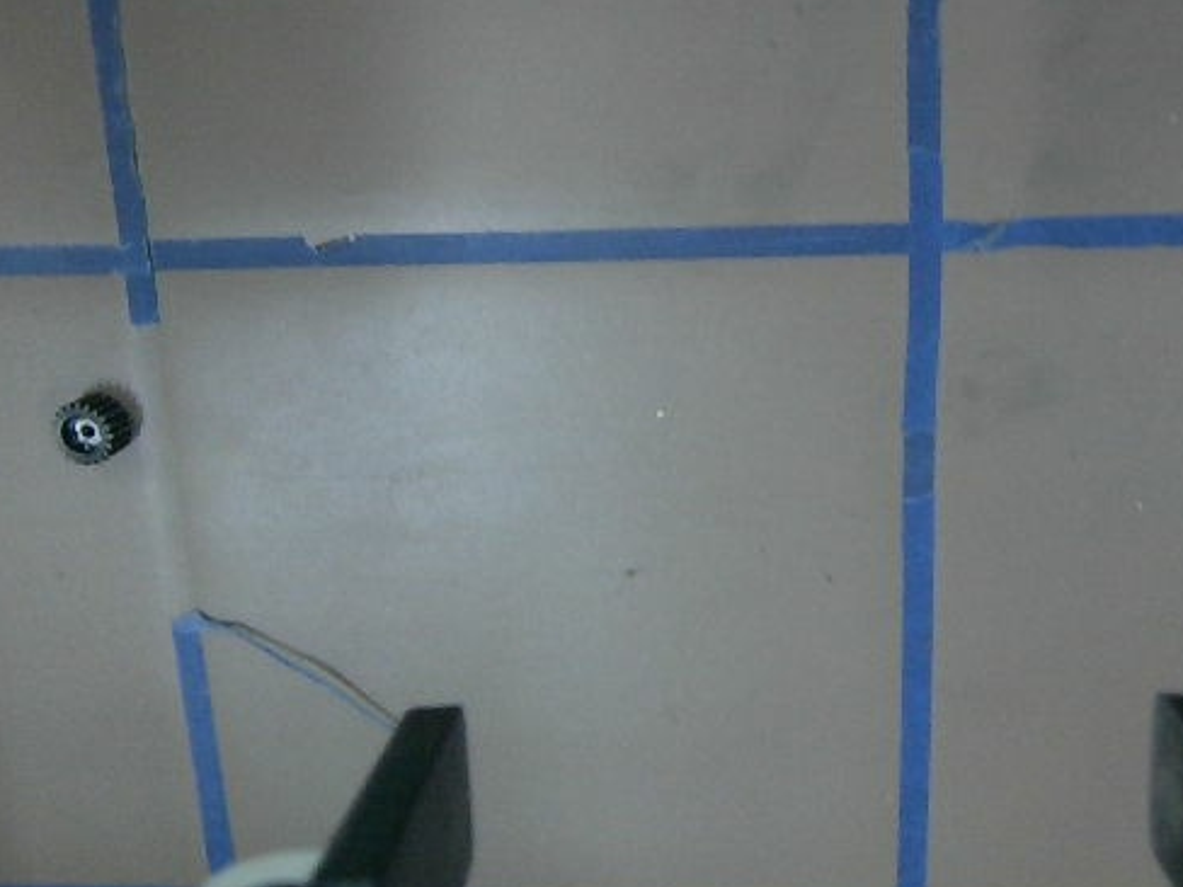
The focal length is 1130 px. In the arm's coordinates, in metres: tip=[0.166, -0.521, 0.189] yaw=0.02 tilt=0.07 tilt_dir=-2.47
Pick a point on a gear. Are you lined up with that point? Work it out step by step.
Gear: at (93, 422)
Where the gripper would land: (796, 405)
Gap right in the picture: about -0.227 m
Gap up in the picture: about -0.002 m
Picture right, in the arm's axes = (cos(yaw), sin(yaw)) = (cos(0.02), sin(0.02)) = (1.000, 0.020)
Picture up, in the arm's axes = (-sin(yaw), cos(yaw)) = (-0.020, 1.000)
Move = gap right * picture right + gap up * picture up = -0.227 * (1.000, 0.020) + (-0.002) * (-0.020, 1.000) = (-0.227, -0.007) m
Goal = tip + move = (0.166, -0.521) + (-0.227, -0.007) = (-0.061, -0.528) m
Length of the move = sqrt((-0.227)^2 + (-0.007)^2) = 0.227 m
Lined up (within 0.02 m)? 0.227 >= 0.02, so no
